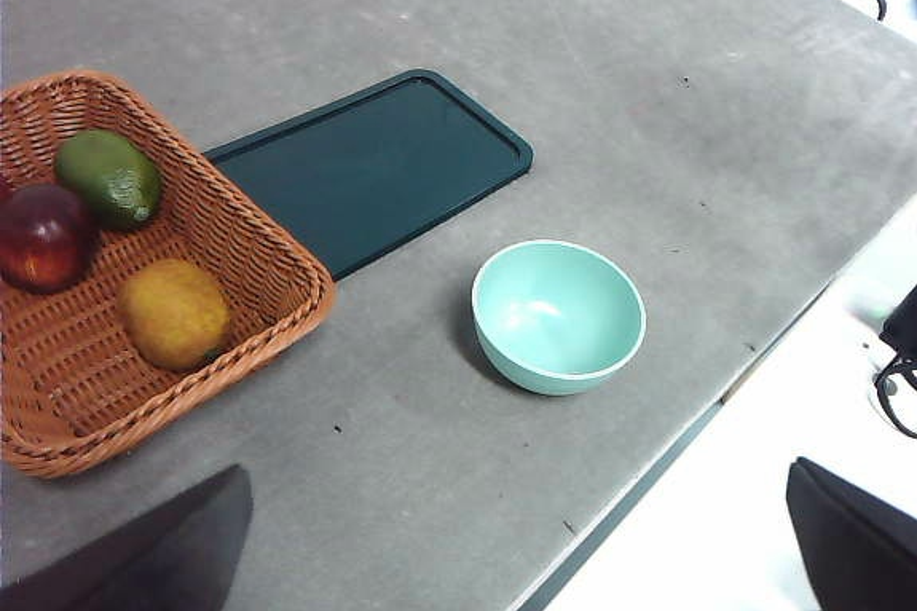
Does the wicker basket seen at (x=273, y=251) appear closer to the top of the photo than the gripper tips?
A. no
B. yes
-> B
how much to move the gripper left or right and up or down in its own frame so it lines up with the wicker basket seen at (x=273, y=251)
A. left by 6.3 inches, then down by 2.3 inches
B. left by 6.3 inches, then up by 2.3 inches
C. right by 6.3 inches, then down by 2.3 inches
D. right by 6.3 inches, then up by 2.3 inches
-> A
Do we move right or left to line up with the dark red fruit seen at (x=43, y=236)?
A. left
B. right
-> A
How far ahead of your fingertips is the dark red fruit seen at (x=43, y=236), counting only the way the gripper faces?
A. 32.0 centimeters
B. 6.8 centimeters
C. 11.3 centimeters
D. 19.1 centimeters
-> A
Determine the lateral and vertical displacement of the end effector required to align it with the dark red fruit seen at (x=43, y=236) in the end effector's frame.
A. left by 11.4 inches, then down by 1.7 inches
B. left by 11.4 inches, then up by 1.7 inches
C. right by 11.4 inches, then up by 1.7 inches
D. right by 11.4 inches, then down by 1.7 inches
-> A
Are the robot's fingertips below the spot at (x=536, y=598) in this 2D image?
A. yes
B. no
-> B
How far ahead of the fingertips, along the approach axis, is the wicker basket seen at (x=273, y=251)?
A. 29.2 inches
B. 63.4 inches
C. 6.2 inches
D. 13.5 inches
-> D
